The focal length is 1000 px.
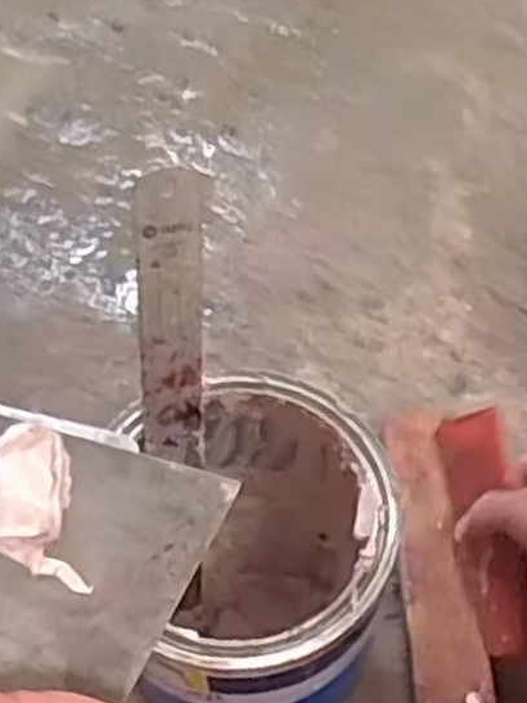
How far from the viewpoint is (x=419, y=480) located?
2.266 ft

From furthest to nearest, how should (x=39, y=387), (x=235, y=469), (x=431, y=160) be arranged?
(x=431, y=160), (x=39, y=387), (x=235, y=469)

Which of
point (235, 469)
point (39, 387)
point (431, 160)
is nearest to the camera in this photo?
point (235, 469)

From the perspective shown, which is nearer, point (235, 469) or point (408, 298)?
point (235, 469)

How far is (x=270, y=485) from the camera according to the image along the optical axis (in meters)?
0.639

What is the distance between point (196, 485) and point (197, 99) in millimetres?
635

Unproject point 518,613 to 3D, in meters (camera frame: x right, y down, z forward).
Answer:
(0.158, 0.161, 0.596)

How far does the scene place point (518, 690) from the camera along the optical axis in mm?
640

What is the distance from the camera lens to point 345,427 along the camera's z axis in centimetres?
52.4

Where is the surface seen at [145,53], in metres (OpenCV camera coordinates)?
(-0.102, -0.253, 0.925)

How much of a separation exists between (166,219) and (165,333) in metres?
0.059

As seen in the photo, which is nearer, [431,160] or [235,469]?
[235,469]

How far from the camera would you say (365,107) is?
904 millimetres

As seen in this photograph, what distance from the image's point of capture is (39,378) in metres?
0.760

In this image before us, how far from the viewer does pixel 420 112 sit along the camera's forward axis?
0.904m

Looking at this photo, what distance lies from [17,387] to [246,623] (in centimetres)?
26.0

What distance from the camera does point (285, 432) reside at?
59.0cm

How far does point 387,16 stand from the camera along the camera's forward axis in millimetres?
944

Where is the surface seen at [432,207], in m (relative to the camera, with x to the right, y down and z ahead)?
(0.140, -0.115, 0.857)

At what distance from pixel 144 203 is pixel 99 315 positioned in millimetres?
343

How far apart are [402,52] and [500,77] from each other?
8.9 centimetres

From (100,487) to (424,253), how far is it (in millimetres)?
573
